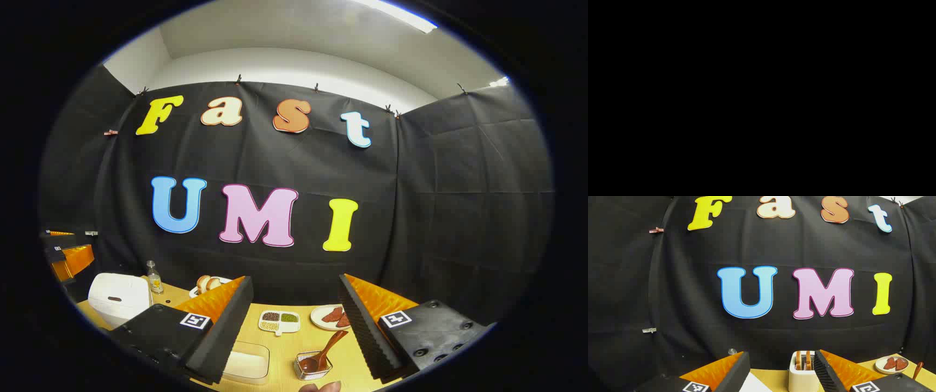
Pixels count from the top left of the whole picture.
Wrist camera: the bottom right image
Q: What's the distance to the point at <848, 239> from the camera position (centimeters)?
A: In this image, the depth of the point at <848, 239> is roughly 72.0 centimeters.
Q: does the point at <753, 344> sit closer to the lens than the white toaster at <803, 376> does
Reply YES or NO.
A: NO
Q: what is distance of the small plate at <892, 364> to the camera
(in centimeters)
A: The estimated depth of the small plate at <892, 364> from the camera is 47.3 centimeters.
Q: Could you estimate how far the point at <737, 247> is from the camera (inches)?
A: The point at <737, 247> appears at a camera distance of 31.3 inches.
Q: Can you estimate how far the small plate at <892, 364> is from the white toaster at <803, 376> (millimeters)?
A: The actual distance between the white toaster at <803, 376> and the small plate at <892, 364> is close to 528 millimeters.
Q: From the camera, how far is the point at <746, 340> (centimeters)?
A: The point at <746, 340> lies at roughly 79.7 centimeters from the camera.
